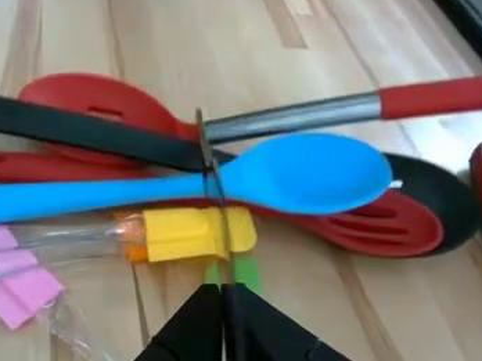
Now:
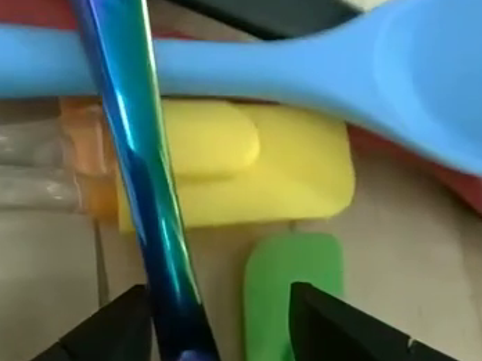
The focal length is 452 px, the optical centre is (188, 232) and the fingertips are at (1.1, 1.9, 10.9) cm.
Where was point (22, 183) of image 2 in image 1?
[99, 246]
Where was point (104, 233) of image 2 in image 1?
[137, 267]
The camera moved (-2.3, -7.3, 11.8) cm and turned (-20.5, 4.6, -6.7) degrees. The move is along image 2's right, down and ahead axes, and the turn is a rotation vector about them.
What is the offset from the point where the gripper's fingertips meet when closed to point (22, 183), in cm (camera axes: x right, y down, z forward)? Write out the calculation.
Same point in image 1: (99, 246)
Lens distortion: small
With the camera's turn undone = (99, 246) rotated by (20.5, -4.6, 6.7) degrees = (63, 64)
Disparity in y = 64 - 183 = -119 px
Pixels from centre = 64 - 232 = -168 px
Depth = (focal length * move down - pixels from centre * move ahead) / disparity = (452 * (-7.3) - (-168) * 11.8) / (-119) = (-3299.6 - (-1982.4)) / (-119) = -1317.2 / (-119) = 11.1 cm
Right of the camera = (x - centre x) * depth / focal length = (22 - 188) * 11.1 / 452 = -4.1 cm
Down from the camera = (y - centre y) * depth / focal length = (183 - 232) * 11.1 / 452 = -1.2 cm
From the fingertips = (right, down, depth) - fingertips = (-4.1, -1.2, 11.1) - (1.1, 1.9, 10.9) = (-5.2, -3.1, 0.2) cm
Is that point where the fingertips would close? no
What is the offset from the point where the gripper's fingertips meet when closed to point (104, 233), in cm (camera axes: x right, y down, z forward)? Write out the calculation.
Same point in image 1: (137, 267)
Lens distortion: small
With the camera's turn undone = (137, 267) rotated by (20.5, -4.6, 6.7) degrees = (103, 93)
Disparity in y = 93 - 233 = -140 px
Pixels from centre = 93 - 232 = -139 px
Depth = (focal length * move down - pixels from centre * move ahead) / disparity = (452 * (-7.3) - (-139) * 11.8) / (-140) = (-3299.6 - (-1640.2)) / (-140) = -1659.4 / (-140) = 11.9 cm
Right of the camera = (x - centre x) * depth / focal length = (104 - 188) * 11.9 / 452 = -2.2 cm
Down from the camera = (y - centre y) * depth / focal length = (233 - 232) * 11.9 / 452 = 0.0 cm
From the fingertips = (right, down, depth) - fingertips = (-2.2, 0.0, 11.9) - (1.1, 1.9, 10.9) = (-3.3, -1.9, 1.0) cm
Is that point where the fingertips would close? no
